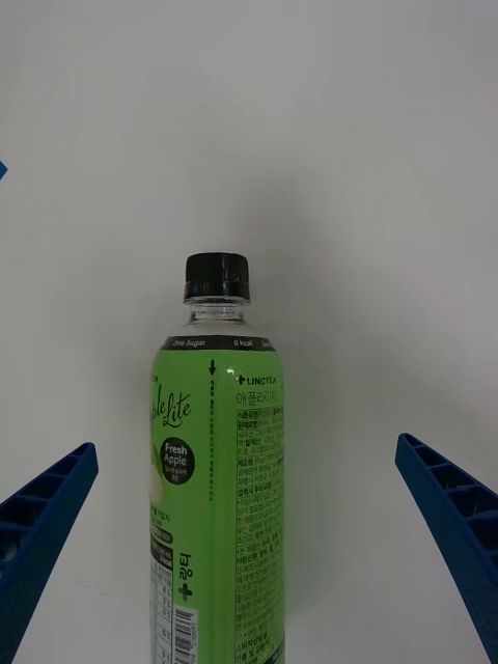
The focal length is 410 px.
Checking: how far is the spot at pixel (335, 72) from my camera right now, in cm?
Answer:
approximately 21.5 centimetres
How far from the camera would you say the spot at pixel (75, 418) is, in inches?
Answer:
approximately 10.2 inches
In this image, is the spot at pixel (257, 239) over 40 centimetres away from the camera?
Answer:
no
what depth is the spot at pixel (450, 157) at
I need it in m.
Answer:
approximately 0.198 metres
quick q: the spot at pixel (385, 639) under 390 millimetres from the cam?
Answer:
yes
